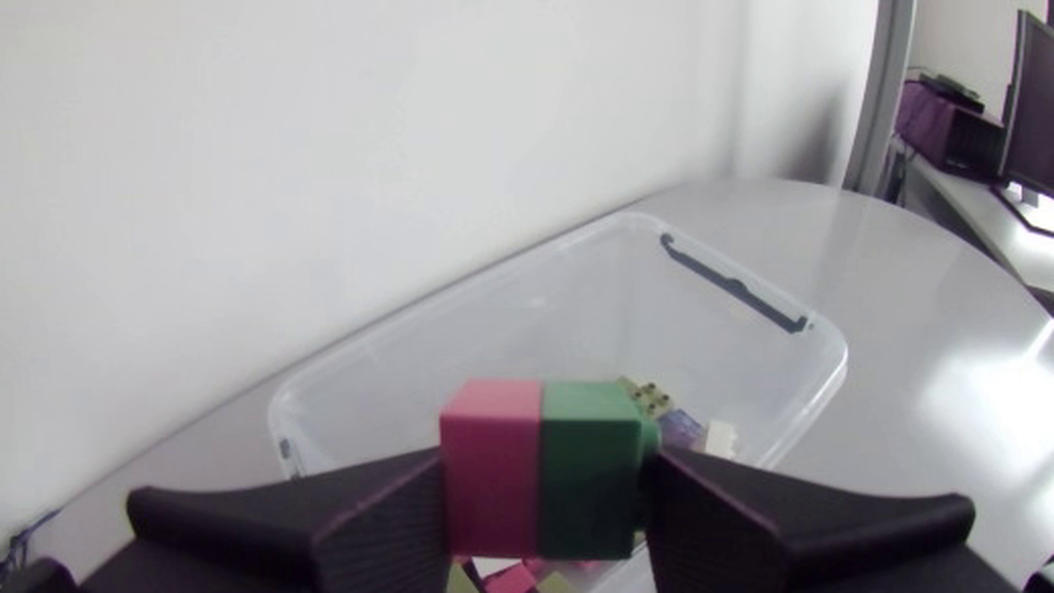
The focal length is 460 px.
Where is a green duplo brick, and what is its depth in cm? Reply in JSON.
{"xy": [597, 434], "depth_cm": 8.8}
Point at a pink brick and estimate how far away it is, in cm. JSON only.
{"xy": [490, 421], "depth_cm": 8.8}
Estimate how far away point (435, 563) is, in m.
0.080
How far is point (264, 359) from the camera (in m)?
0.460
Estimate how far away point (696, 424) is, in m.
0.347
